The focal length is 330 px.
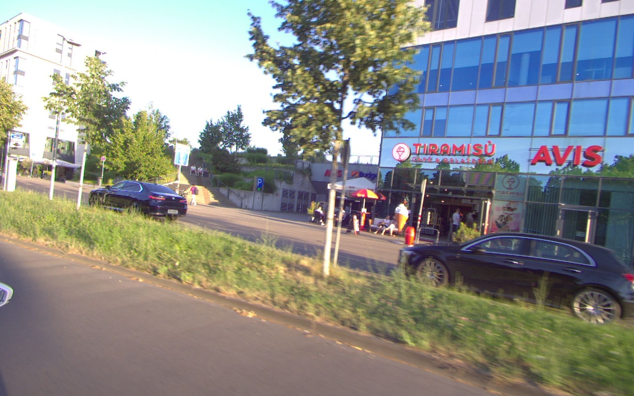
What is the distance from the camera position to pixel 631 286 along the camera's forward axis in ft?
17.9

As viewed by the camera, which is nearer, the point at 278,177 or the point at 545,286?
the point at 545,286

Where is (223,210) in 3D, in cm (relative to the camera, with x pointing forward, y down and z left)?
(2479, 24, 720)

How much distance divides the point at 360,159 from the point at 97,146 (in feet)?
83.8

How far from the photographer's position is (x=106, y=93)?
11653 mm

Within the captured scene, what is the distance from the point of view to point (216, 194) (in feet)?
103

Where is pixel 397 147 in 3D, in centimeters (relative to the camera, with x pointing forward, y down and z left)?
(1888, -333, -455)

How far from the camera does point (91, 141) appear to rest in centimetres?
1165

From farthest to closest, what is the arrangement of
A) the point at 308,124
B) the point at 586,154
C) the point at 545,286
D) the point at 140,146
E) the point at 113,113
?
1. the point at 140,146
2. the point at 586,154
3. the point at 113,113
4. the point at 308,124
5. the point at 545,286

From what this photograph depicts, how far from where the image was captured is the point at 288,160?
3726cm

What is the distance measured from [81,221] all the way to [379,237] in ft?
41.4

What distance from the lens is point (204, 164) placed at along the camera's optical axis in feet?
137

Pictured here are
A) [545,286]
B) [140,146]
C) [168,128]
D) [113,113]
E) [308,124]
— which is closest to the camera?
[545,286]

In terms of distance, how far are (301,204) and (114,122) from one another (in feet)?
83.6

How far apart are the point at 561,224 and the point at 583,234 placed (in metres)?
0.87

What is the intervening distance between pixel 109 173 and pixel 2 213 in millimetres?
31710

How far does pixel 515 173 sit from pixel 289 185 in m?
22.0

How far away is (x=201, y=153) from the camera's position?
5197 centimetres

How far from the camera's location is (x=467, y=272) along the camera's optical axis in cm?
662

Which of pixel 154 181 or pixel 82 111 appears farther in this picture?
pixel 154 181

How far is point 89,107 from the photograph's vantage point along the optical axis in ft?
37.9

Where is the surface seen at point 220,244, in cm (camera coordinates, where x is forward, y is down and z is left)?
(753, 84, 228)
